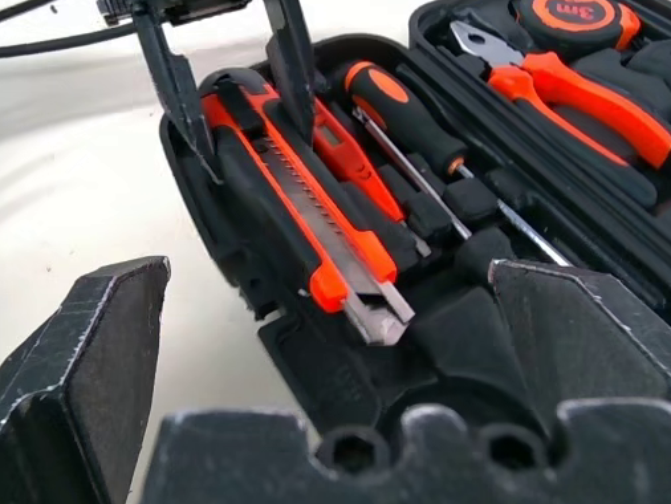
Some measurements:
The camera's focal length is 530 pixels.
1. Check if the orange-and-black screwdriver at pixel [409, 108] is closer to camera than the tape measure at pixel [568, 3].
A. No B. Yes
B
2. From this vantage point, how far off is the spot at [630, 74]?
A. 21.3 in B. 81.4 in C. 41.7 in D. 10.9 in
D
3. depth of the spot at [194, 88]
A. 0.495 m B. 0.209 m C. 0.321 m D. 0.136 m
B
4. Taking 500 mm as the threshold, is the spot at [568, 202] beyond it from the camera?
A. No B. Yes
A
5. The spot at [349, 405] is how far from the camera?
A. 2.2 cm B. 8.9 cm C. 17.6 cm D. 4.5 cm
C
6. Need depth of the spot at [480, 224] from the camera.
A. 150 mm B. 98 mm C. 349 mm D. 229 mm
D
